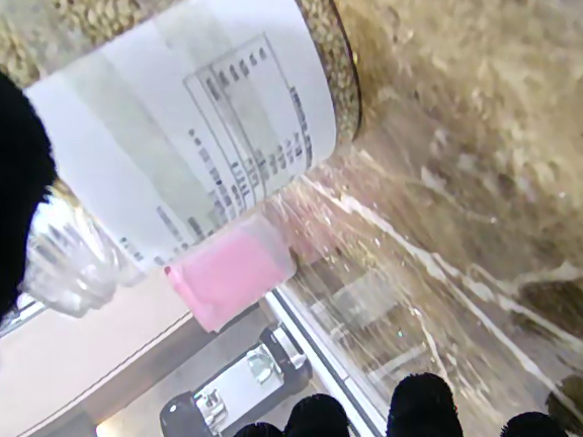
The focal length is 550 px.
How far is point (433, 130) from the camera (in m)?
0.117
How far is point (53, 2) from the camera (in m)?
0.106
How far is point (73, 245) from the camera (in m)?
0.130
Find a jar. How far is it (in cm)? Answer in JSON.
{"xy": [153, 17], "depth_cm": 10.9}
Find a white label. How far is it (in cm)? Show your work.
Pixel: (188, 115)
Endpoints: (71, 190), (315, 52)
Size in pixels = √((315 − 71)² + (190 − 52)²) = 280 px
Actual size ≈ 6.0 cm
Depth = focal length × actual size / size in pixels = 550 × 6.0 / 280 = 11.8 cm
